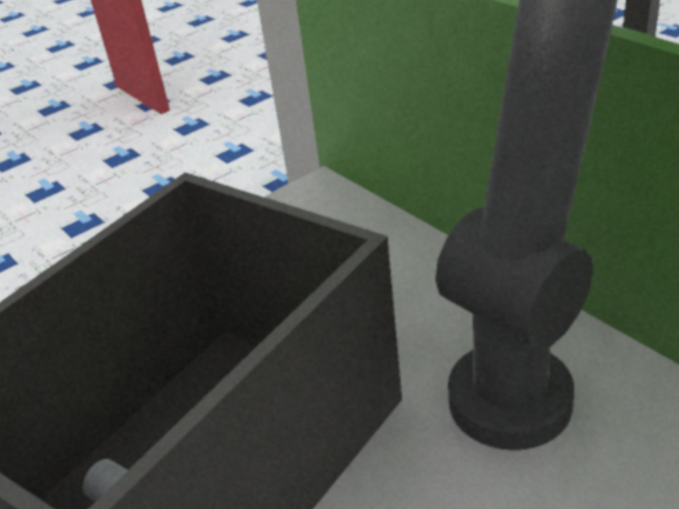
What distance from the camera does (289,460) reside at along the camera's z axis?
742 millimetres

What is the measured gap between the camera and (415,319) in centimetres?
100.8

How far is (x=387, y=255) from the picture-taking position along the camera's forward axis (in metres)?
0.786

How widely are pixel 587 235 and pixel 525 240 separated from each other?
234 mm

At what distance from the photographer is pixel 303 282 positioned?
0.870 meters

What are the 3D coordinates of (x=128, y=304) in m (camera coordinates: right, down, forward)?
(-0.219, 0.052, 0.875)

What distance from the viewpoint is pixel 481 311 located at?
761 millimetres

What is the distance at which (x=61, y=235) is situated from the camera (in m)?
2.446

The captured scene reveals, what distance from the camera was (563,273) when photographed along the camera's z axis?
0.728 meters

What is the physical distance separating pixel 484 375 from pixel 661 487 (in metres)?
0.195

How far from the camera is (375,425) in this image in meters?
0.868

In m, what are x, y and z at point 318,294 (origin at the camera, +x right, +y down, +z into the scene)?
(-0.018, 0.034, 0.718)

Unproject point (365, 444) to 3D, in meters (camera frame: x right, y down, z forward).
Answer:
(0.027, 0.197, 0.862)

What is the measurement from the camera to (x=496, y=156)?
717 millimetres

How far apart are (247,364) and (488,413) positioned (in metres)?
0.291
